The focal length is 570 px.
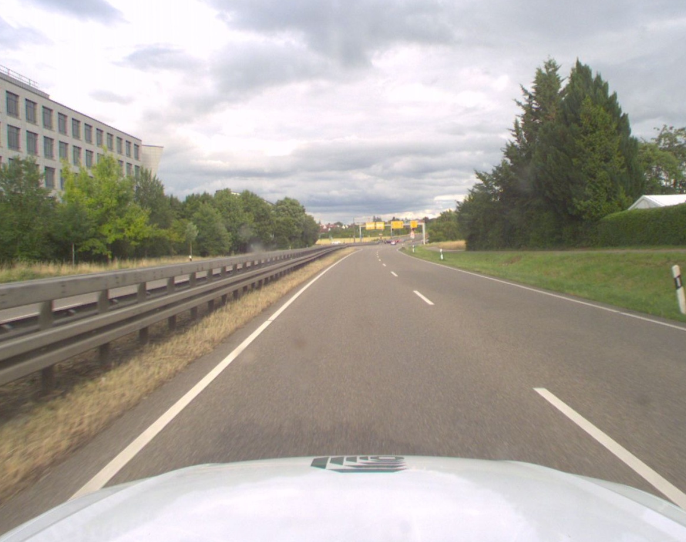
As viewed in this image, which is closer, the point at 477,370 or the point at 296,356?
the point at 477,370

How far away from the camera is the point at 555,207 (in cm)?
3961

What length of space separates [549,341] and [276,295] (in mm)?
8657

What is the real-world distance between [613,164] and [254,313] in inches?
1196

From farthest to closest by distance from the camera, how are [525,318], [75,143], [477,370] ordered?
[75,143] → [525,318] → [477,370]

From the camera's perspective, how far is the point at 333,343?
28.5 ft

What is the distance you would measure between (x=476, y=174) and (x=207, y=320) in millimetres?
55265

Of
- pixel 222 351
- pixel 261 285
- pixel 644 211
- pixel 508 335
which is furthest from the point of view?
pixel 644 211

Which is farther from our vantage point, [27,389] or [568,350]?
[568,350]

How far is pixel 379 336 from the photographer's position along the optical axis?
9300 millimetres

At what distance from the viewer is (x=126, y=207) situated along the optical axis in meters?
52.9

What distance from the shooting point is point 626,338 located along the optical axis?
28.0 feet

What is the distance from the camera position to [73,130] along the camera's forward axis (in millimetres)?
71621

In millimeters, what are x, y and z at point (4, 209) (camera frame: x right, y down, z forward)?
(-22711, -4113, 38522)

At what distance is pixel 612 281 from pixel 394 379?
16.8 meters

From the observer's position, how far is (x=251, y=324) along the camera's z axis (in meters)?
10.8

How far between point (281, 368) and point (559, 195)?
33809mm

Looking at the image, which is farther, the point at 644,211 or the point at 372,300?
the point at 644,211

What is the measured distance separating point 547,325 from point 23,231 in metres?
38.7

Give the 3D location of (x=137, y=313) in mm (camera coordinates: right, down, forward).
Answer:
(-2595, 525, 7312)

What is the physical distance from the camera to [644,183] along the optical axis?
36847mm

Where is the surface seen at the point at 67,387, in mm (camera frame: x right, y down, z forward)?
(-2860, 1189, 6042)

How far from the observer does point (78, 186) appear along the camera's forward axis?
52.6 meters
